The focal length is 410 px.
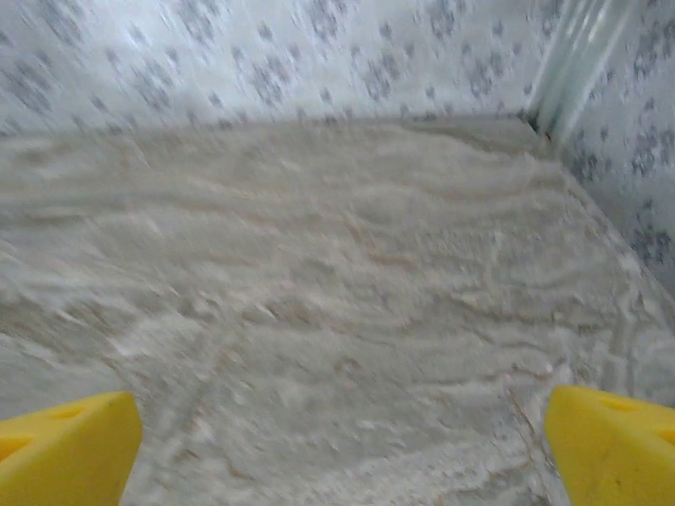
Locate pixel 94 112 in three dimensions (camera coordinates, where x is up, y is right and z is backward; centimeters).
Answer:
(12.7, -22.3, -37.0)

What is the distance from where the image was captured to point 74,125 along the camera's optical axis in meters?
0.38

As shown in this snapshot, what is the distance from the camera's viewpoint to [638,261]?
307mm

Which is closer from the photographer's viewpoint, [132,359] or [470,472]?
[470,472]

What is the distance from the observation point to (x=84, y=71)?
0.34 metres

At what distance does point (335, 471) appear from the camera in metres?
0.21

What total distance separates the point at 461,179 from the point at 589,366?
18.5 cm

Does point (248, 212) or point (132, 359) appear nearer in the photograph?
point (132, 359)

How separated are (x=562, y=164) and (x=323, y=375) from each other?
1.000ft

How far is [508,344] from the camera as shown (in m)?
0.26

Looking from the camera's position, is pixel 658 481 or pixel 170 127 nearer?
pixel 658 481

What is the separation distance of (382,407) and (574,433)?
0.512ft

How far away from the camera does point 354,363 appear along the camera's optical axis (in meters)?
0.25

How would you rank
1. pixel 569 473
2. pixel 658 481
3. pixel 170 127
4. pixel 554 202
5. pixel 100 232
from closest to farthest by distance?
1. pixel 658 481
2. pixel 569 473
3. pixel 100 232
4. pixel 554 202
5. pixel 170 127

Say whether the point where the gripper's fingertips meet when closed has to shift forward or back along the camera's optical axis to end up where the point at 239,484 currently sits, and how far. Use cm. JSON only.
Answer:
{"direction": "forward", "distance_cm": 10.8}

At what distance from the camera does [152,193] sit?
0.34 metres

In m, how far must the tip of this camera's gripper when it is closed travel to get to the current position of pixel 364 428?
0.14

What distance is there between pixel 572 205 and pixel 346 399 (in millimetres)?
258

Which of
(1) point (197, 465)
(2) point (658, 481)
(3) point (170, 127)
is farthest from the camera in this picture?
(3) point (170, 127)

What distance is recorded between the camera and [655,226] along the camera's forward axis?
0.36 meters

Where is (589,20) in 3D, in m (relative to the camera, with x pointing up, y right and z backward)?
(0.216, 0.233, -0.380)

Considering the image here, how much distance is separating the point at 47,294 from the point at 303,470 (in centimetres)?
20.6

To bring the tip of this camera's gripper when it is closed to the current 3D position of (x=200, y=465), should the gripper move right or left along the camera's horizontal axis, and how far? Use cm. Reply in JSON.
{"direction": "left", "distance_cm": 7.1}

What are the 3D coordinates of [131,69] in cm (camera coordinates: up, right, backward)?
(15.7, -17.8, -34.8)

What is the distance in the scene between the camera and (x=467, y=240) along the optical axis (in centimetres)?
31.9

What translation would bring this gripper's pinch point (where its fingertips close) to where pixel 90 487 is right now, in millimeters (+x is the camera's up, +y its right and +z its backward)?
(-9, -49, 15)
